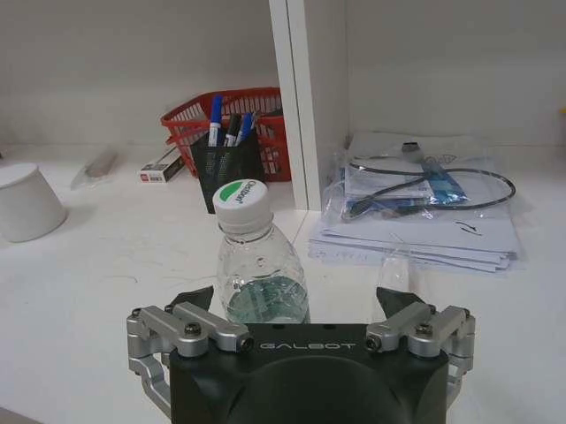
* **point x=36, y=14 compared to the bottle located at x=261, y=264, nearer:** the bottle located at x=261, y=264
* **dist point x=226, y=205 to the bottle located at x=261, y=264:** 43 millimetres
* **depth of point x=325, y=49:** 447 millimetres
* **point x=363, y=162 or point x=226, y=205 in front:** point x=226, y=205
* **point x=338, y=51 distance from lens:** 523 millimetres
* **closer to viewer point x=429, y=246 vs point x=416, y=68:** point x=429, y=246
